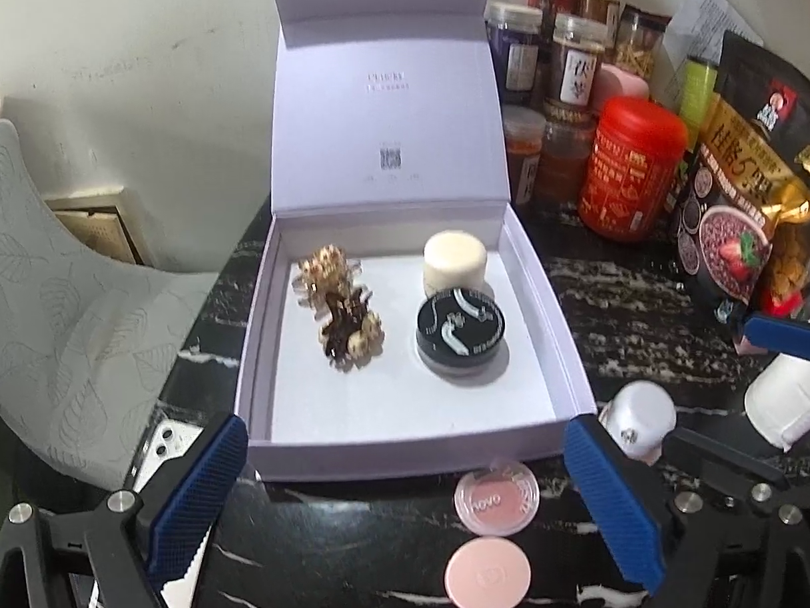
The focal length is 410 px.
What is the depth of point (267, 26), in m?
0.473
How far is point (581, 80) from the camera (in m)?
0.368
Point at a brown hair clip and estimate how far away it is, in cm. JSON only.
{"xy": [338, 309], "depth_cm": 30.7}
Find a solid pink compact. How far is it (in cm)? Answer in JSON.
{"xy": [489, 577], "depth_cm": 19.3}
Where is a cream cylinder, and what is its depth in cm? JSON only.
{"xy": [454, 263], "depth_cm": 32.9}
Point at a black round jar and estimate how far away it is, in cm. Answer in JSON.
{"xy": [461, 329], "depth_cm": 30.3}
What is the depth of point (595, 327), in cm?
35.0
